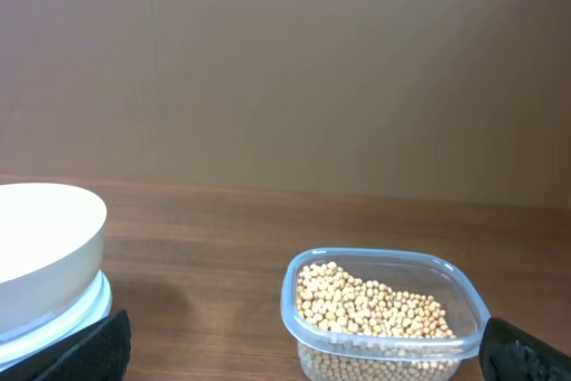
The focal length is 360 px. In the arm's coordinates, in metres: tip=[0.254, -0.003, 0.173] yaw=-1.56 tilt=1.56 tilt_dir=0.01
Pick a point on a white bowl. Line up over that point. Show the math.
White bowl: pixel (27, 225)
Where the gripper would land: below the image
Gap right in the image ≈ -0.263 m
Gap up in the image ≈ 0.229 m
Image right, in the arm's axes = (cos(yaw), sin(yaw)) = (cos(-1.56), sin(-1.56)) = (0.011, -1.000)
Image up, in the arm's axes = (-sin(yaw), cos(yaw)) = (1.000, 0.011)
Move = gap right × image right + gap up × image up = -0.263 × (0.011, -1.000) + 0.229 × (1.000, 0.011) = (0.226, 0.266) m
Goal = tip + move = (0.254, -0.003) + (0.226, 0.266) = (0.480, 0.263) m
Length of the move = √(0.226² + 0.266²) = 0.349 m
Already lined up (within 0.02 m)? 0.349 ≥ 0.02, so no
